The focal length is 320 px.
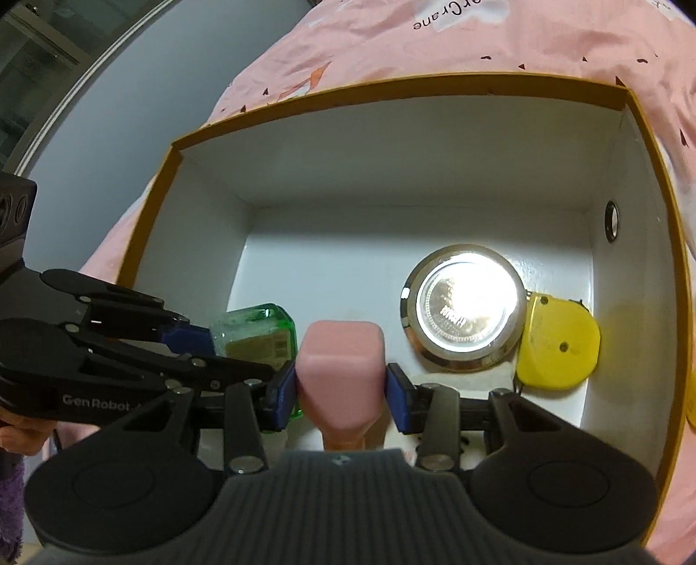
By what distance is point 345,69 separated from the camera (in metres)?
0.351

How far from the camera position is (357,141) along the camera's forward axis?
0.573 ft

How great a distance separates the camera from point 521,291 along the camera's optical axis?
0.164m

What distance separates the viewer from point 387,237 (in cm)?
22.8

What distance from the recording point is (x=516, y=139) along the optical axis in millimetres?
136

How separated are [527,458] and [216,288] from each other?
262 mm

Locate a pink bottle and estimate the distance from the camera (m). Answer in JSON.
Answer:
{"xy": [342, 373], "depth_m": 0.127}

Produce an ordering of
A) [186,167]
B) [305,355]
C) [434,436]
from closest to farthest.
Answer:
[434,436] < [305,355] < [186,167]

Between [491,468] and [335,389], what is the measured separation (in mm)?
85

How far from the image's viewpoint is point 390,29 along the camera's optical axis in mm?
368

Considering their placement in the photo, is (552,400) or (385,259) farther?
(385,259)

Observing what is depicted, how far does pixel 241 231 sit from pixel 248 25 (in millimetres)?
1600

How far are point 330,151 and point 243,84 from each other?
1.610ft

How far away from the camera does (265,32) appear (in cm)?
126.1

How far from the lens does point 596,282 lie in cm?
15.4

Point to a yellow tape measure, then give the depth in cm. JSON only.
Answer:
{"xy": [556, 343], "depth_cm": 15.0}

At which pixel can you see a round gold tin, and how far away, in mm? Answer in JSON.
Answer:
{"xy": [463, 306], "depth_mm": 173}

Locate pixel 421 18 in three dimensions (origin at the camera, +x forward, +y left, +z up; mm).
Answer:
(336, -110, 396)

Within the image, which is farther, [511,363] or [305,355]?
[511,363]

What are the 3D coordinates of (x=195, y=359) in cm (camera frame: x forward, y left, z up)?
(13.0, 6.6, -2.9)
